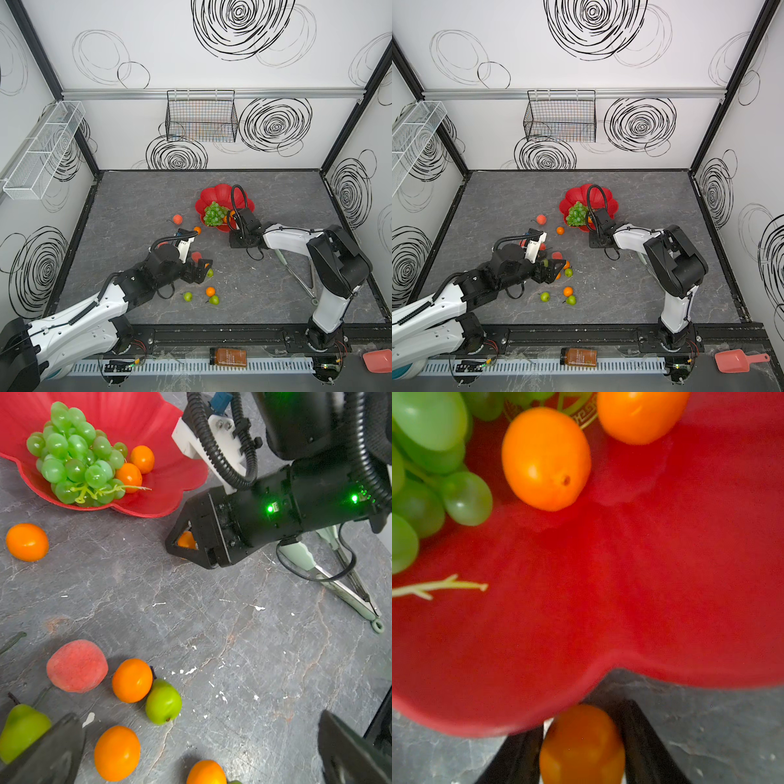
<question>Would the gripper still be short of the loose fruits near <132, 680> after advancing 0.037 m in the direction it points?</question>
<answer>Yes.</answer>
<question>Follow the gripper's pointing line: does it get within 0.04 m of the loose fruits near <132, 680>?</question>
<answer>No.</answer>
